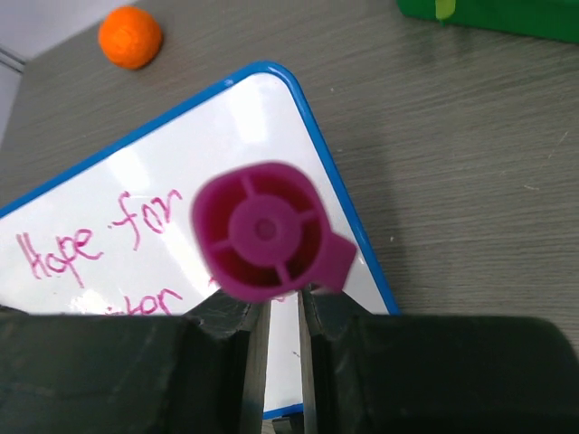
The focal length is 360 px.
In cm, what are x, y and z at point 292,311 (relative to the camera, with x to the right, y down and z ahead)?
(0.1, 5.8, 21.8)

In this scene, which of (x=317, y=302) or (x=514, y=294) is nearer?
(x=317, y=302)

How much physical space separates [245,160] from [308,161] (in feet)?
0.118

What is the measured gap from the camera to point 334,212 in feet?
0.651

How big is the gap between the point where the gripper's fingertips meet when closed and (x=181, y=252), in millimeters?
101

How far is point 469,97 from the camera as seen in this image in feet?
0.865

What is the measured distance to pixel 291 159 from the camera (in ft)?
0.642

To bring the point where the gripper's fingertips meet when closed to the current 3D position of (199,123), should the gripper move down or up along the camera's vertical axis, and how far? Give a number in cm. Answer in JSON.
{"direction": "up", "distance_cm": 7.1}

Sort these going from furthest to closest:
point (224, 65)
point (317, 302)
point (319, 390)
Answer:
1. point (224, 65)
2. point (317, 302)
3. point (319, 390)

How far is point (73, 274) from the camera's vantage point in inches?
9.80

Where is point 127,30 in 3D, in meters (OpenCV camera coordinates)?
(-0.209, -0.238, 0.448)

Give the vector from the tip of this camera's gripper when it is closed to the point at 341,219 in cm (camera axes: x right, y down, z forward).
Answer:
(3.1, -1.6, 4.9)

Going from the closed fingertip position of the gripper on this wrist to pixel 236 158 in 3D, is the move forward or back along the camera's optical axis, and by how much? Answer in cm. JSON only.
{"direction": "forward", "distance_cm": 5.3}

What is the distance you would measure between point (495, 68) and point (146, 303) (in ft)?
0.993

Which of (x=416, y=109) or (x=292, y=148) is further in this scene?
(x=416, y=109)

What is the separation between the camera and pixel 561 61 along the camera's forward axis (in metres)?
0.240

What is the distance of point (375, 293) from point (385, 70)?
20.1 centimetres

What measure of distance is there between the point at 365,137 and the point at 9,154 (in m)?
0.664

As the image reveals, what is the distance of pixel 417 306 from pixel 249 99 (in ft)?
0.572

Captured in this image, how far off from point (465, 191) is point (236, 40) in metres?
0.312

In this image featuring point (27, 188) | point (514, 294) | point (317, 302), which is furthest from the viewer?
point (27, 188)

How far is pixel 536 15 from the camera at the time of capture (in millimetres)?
229

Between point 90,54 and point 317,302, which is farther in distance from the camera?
point 90,54

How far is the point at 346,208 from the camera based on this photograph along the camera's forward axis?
19.7 centimetres

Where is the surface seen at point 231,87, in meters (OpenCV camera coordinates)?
(-0.033, -0.071, 0.193)

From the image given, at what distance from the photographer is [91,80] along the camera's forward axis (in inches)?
21.92

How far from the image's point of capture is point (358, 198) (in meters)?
0.285
